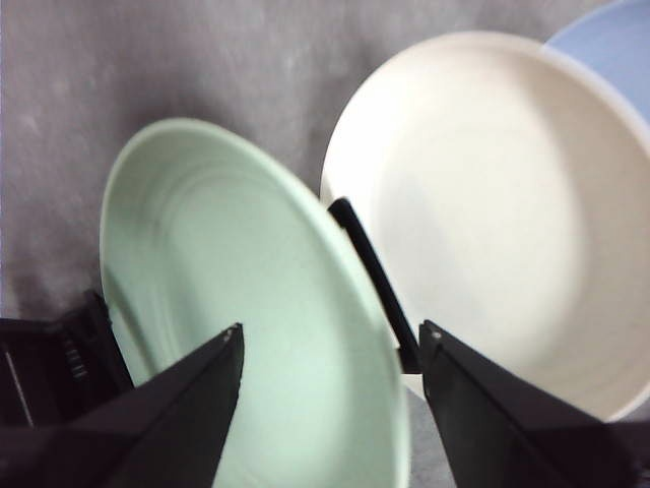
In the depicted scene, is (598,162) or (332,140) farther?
(332,140)

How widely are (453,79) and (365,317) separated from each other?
0.144 m

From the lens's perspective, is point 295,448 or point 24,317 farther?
point 24,317

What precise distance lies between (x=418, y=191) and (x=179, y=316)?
153 millimetres

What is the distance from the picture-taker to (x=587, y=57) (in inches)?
11.85

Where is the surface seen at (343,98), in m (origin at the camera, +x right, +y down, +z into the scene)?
(0.009, -0.117, 0.370)

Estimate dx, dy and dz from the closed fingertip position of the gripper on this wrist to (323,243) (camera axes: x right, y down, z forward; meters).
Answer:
(-0.003, -0.027, 0.015)

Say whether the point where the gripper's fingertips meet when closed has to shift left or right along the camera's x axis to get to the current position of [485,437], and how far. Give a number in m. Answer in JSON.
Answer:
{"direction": "right", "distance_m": 0.030}

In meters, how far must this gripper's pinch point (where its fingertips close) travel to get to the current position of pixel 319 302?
0.051

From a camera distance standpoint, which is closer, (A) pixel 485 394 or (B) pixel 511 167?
(A) pixel 485 394

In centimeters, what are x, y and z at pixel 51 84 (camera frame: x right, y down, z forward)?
(-19.6, -11.1, 32.3)

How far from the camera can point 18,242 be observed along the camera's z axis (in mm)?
293

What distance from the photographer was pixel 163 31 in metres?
0.352

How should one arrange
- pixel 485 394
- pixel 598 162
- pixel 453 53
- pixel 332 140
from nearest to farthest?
pixel 485 394
pixel 598 162
pixel 453 53
pixel 332 140

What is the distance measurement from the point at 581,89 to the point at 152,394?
181 mm

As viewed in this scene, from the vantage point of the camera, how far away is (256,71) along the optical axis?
0.361 meters

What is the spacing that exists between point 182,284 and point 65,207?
12.6 centimetres

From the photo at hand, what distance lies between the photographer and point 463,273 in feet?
0.860

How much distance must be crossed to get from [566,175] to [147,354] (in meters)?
0.232

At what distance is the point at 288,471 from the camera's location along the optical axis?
0.208 meters

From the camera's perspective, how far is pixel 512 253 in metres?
0.237

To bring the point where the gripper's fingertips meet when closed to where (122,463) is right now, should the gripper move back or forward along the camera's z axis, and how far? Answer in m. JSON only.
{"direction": "back", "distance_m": 0.062}

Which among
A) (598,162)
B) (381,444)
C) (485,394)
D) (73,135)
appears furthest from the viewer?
(73,135)

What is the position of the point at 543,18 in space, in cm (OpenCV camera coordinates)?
(19.8, -21.1, 43.3)

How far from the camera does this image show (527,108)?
0.209 m

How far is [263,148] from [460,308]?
184 millimetres

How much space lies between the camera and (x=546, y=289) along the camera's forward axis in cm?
22.6
